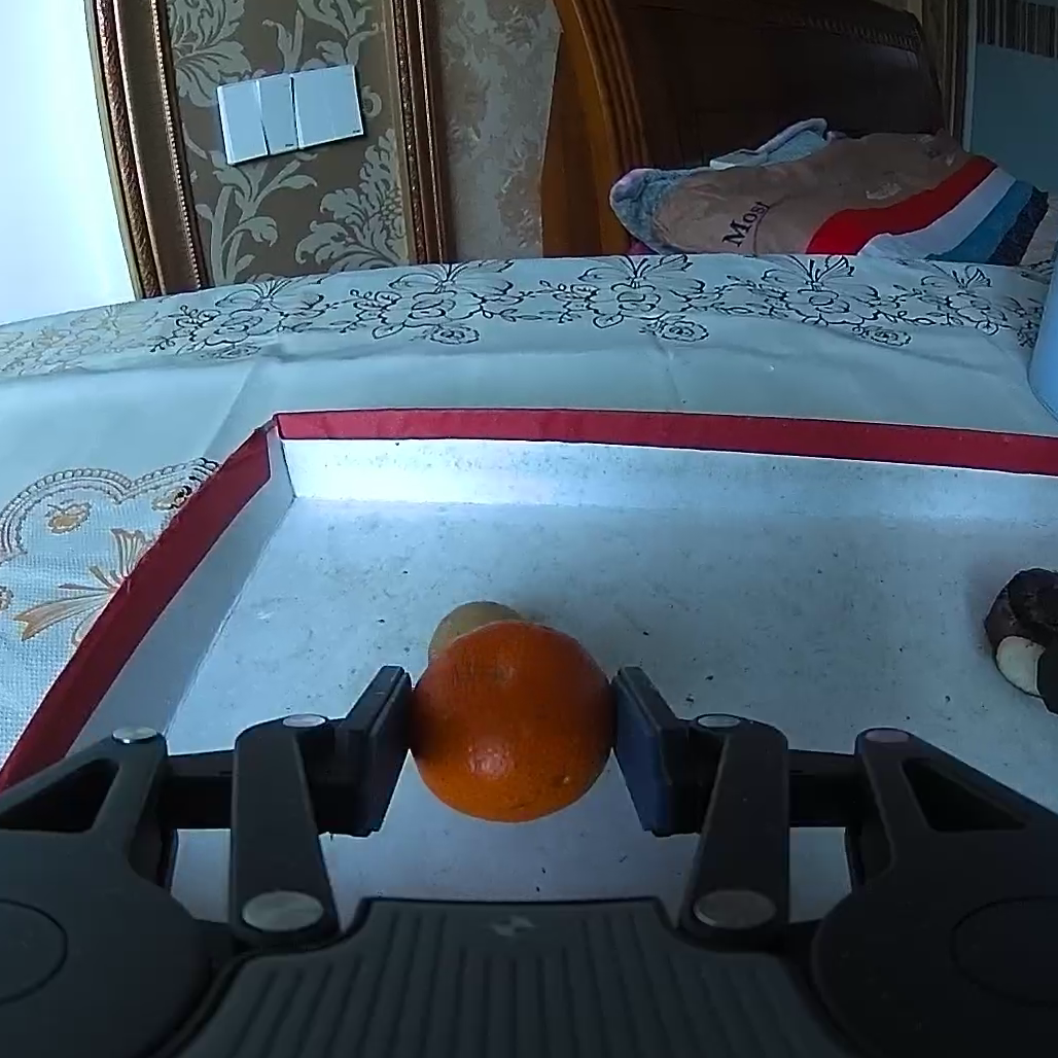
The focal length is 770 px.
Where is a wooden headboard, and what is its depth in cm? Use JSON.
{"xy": [686, 54], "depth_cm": 108.8}
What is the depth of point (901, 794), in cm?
7.6
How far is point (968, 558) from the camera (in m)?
0.227
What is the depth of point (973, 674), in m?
0.188
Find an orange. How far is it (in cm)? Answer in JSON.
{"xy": [509, 713], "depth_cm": 13.2}
